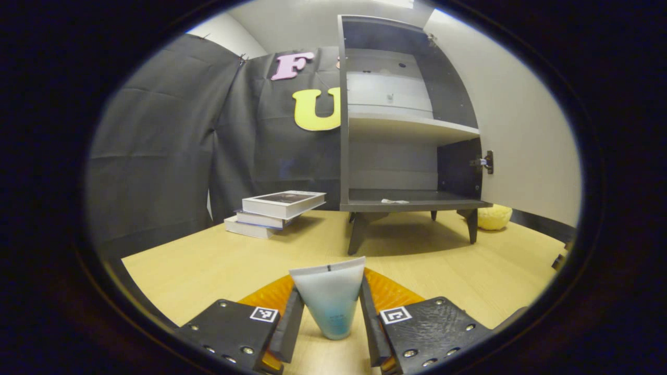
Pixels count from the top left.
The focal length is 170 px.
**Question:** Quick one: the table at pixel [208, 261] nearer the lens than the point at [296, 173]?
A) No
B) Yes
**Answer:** B)

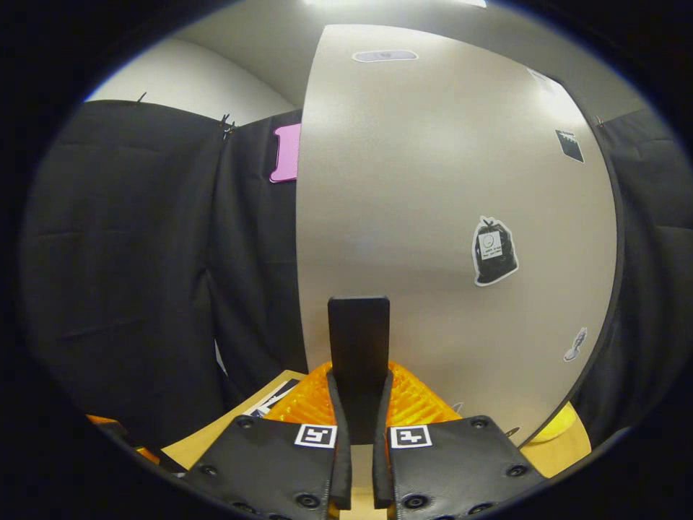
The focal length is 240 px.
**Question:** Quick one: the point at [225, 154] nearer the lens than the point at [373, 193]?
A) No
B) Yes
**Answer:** A)

